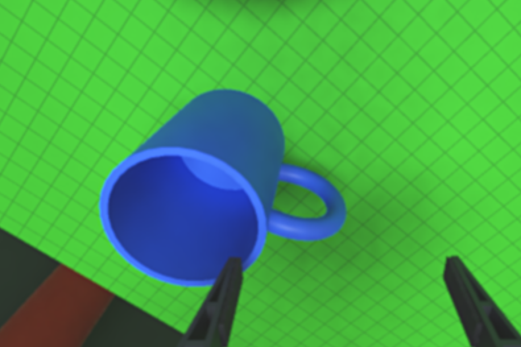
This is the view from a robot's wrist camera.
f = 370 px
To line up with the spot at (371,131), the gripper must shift right.
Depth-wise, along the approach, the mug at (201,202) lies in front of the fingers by 6.5 centimeters.
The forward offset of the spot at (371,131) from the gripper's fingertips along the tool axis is 8.8 centimeters.
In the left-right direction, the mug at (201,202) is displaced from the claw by 7.6 centimeters to the left.
